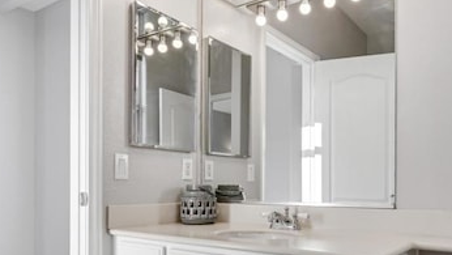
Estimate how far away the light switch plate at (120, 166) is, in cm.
173.2
